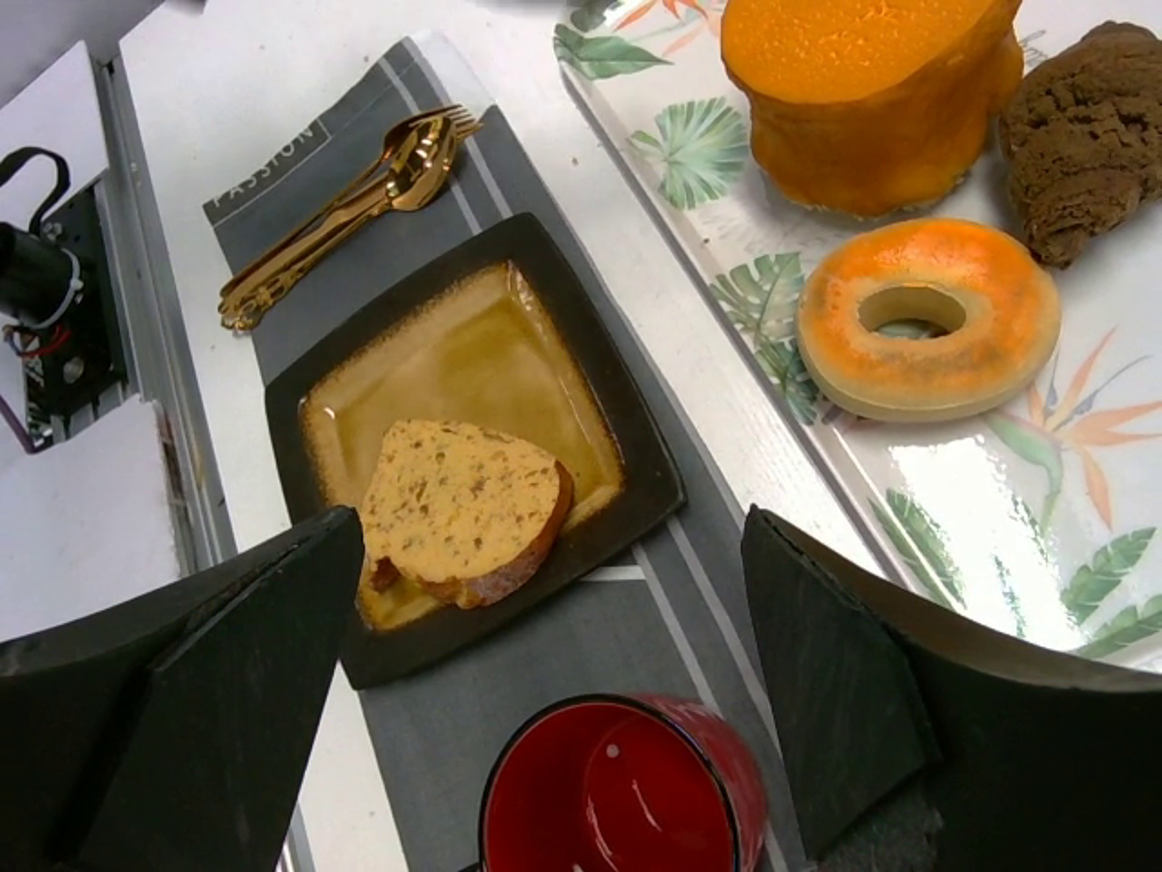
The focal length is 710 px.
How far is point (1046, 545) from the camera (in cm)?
27.3
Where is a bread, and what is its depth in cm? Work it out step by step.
Location: (465, 504)
Endpoints: (442, 600), (485, 429)
Span in pixels = √((485 − 442)² + (600 − 429)²) = 176 px
Actual span ≈ 8.3 cm
Distance from the camera = focal length × actual span ÷ span in pixels = 710 × 8.3 ÷ 176 = 33.5 cm
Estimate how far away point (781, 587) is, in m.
0.124
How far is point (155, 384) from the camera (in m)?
0.504
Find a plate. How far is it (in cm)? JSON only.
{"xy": [491, 336], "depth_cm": 39.2}
